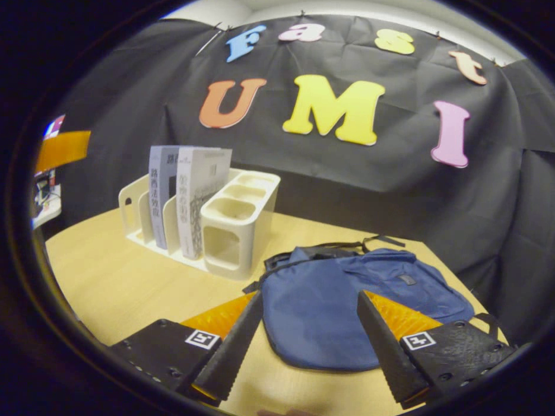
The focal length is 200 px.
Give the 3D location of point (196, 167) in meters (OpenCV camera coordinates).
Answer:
(-0.160, -0.091, 0.353)

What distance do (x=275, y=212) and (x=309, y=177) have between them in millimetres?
219

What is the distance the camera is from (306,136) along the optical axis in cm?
69.9

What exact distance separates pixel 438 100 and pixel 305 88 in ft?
1.81

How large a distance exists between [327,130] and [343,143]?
0.08 meters

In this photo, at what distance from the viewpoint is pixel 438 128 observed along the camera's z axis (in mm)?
477

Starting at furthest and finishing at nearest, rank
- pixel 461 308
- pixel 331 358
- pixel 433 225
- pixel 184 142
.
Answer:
pixel 184 142 → pixel 433 225 → pixel 461 308 → pixel 331 358

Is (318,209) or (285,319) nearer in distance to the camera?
(285,319)

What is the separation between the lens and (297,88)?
0.68 m

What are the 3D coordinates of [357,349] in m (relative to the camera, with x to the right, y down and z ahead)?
(0.093, 0.204, 0.168)

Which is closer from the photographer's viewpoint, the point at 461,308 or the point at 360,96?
the point at 461,308

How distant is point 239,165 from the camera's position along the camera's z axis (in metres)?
0.81

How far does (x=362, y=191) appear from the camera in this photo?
2.148 feet

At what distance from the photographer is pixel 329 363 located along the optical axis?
153mm

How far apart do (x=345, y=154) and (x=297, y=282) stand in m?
0.55

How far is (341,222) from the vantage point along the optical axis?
28.52 inches

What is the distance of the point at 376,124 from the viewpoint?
59.2 centimetres
